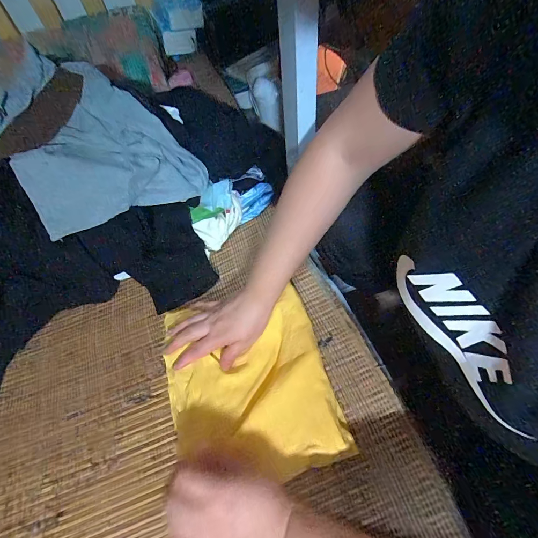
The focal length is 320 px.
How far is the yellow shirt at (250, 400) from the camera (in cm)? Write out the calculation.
Edges: (288, 285), (352, 456)
Physical size ~ 23.7 cm
Size in pixels = sqrt((352 - 288)**2 + (456 - 285)**2) = 183 px
Depth = focal length * physical size / size in pixels = 320 * 23.7 / 183 = 41.4 cm
